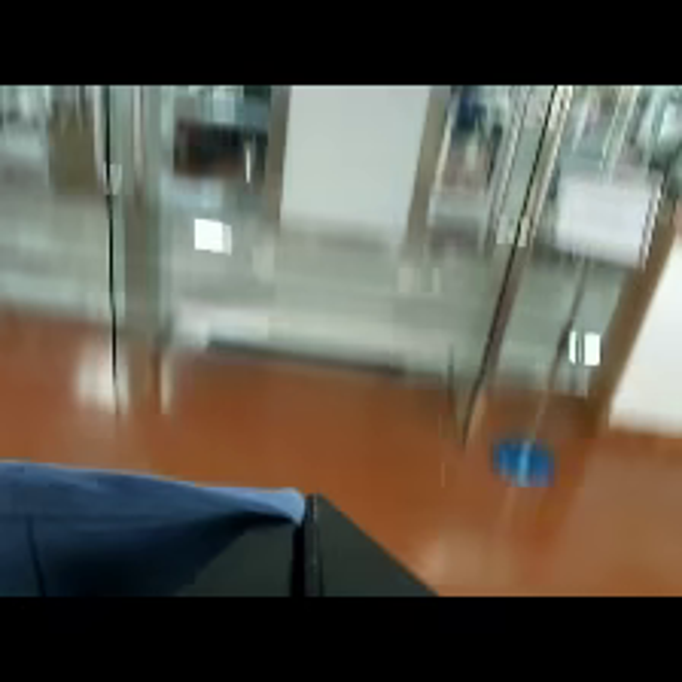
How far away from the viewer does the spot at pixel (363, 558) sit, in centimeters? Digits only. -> 15.2
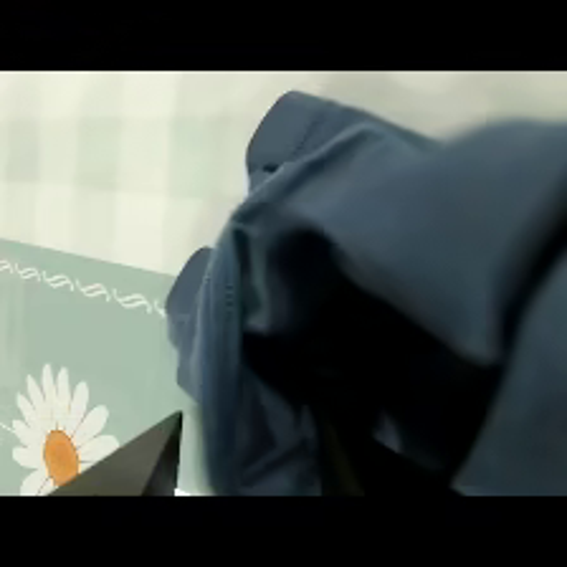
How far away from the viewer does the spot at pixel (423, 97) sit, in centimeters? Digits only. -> 20.5
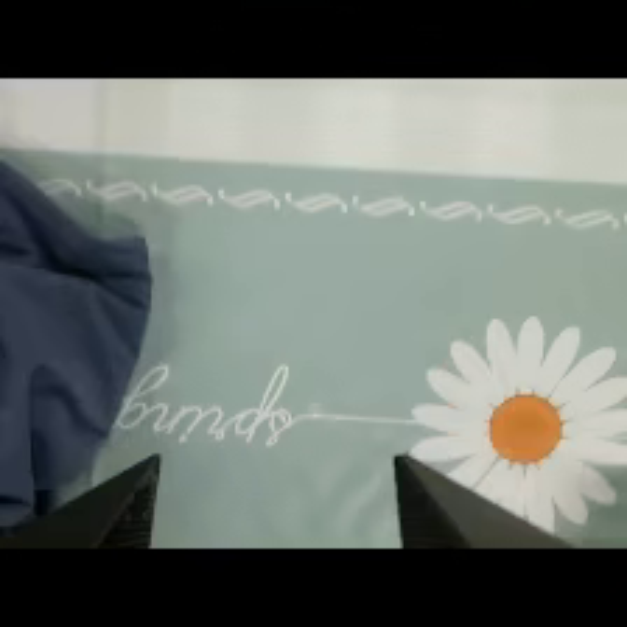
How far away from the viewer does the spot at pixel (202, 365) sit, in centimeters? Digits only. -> 34.8
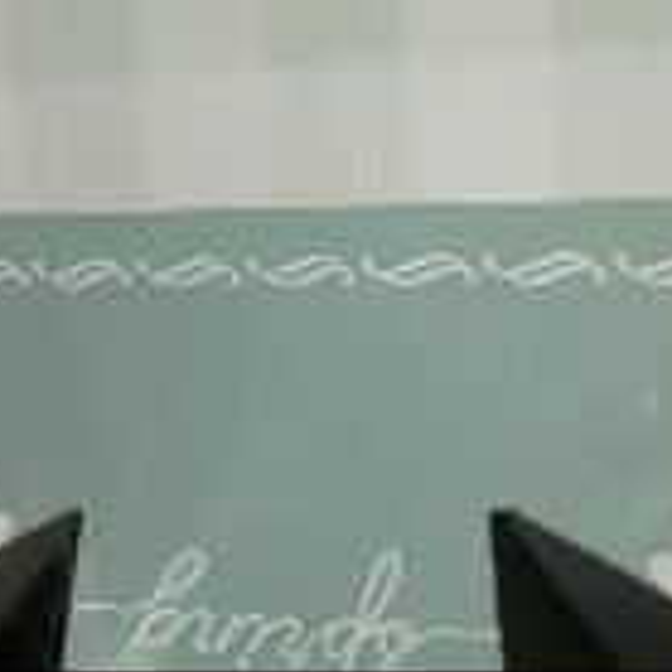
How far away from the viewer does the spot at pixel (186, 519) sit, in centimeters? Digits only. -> 36.5
